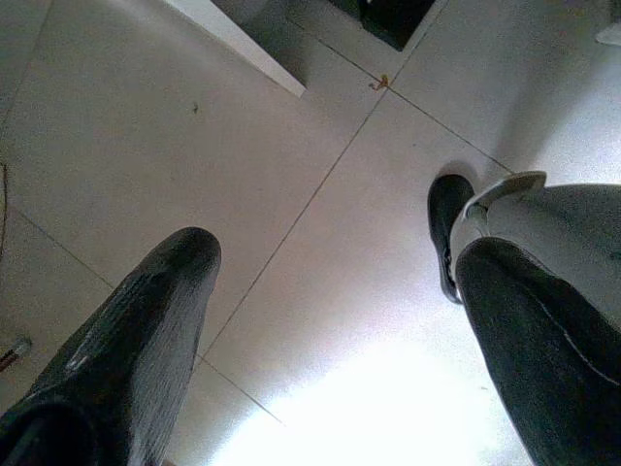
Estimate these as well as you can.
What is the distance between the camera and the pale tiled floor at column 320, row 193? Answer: It's about 62.9cm away.
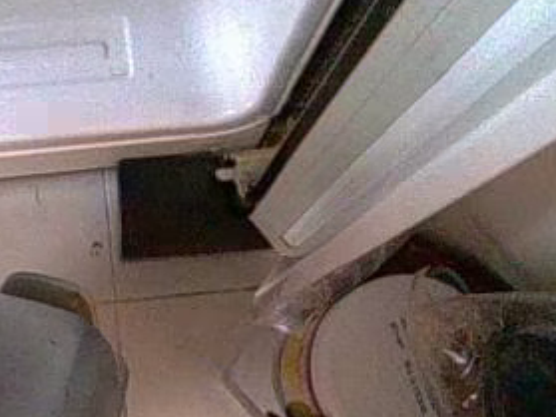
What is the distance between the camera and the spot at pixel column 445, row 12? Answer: It's about 20.2cm away.
